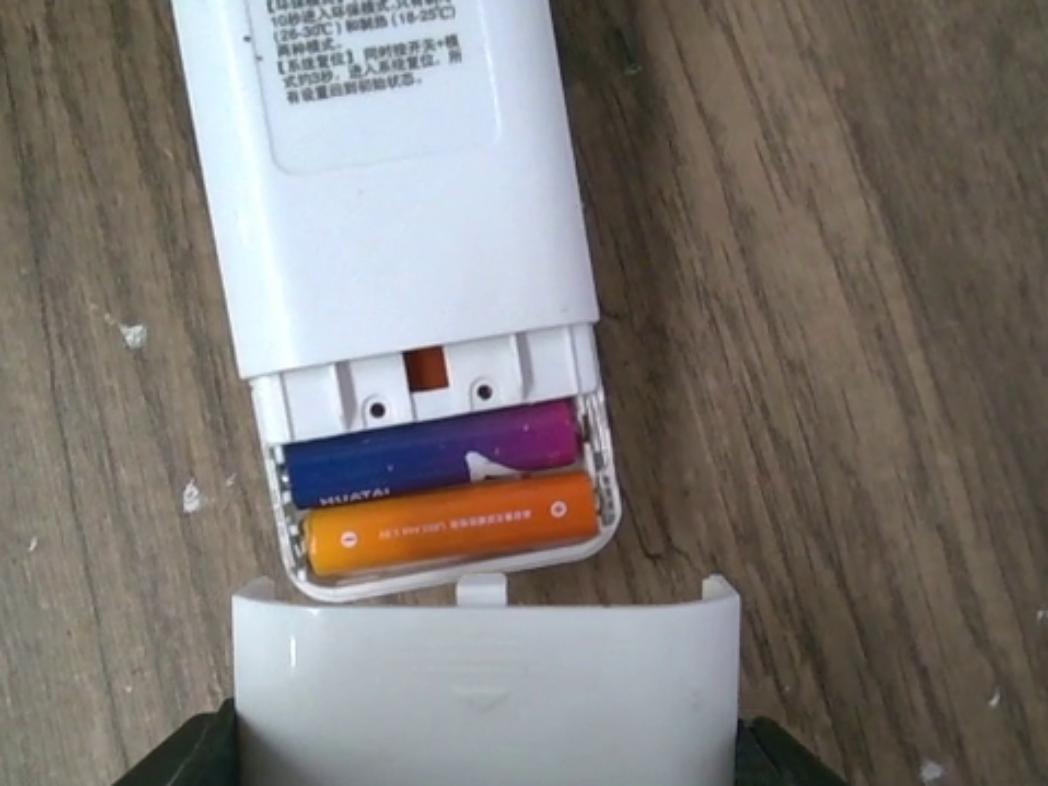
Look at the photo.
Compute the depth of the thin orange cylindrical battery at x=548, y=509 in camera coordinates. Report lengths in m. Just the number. 0.122
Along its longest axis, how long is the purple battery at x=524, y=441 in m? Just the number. 0.042
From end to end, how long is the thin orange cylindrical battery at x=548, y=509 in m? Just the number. 0.041
